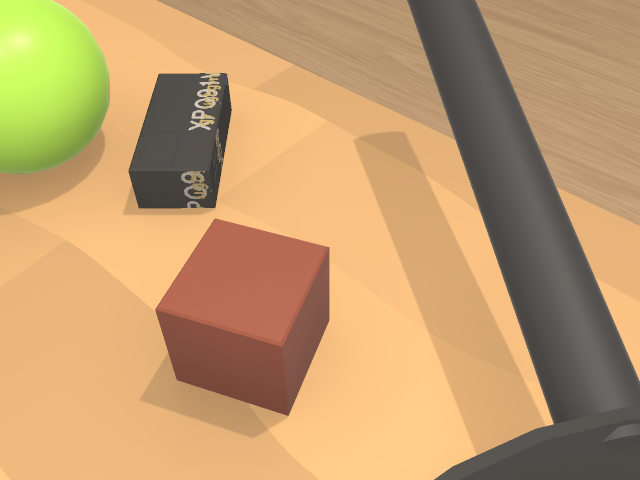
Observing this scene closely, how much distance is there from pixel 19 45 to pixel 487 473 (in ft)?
0.660

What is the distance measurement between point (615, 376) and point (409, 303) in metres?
0.083

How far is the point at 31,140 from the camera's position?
0.241m

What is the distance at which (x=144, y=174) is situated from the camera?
24.6 cm

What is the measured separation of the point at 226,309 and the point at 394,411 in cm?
6.0

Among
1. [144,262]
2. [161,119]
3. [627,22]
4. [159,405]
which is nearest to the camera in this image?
[159,405]

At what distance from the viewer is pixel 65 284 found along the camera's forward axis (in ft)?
0.767

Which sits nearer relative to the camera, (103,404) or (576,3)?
(103,404)

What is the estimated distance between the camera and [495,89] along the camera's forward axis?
0.202 metres

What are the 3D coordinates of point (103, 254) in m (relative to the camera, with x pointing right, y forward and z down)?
(-0.078, 0.243, 0.005)

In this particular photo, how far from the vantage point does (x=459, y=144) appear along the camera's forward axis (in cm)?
20.5

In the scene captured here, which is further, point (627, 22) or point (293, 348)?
point (627, 22)

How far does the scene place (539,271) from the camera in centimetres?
17.0

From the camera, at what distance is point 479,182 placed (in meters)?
0.193

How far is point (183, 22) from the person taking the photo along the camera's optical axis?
1.175 ft

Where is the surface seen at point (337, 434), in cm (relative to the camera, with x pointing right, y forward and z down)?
(0.5, 19.4, 5.6)

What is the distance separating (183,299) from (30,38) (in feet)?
0.388
